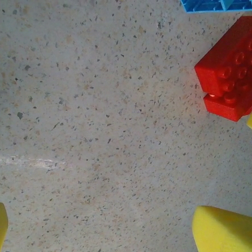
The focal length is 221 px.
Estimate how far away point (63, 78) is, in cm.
13.7
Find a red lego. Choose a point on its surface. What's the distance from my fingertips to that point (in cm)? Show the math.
Where the fingertips would meet: pixel (98, 216), depth ≈ 9.3 cm
Red lego: pixel (237, 68), depth ≈ 18.2 cm
Forward = object depth - fingertip depth = 18.2 - 9.3 = 8.9 cm
Right of the fingertips ≈ 11.7 cm
Down from the fingertips ≈ -9.0 cm
Total distance = √(forward² + right² + down²) = √(8.9² + 11.7² + (-9.0)²) = 17.2 cm
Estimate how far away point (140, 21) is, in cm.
14.6
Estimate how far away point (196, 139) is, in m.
0.236
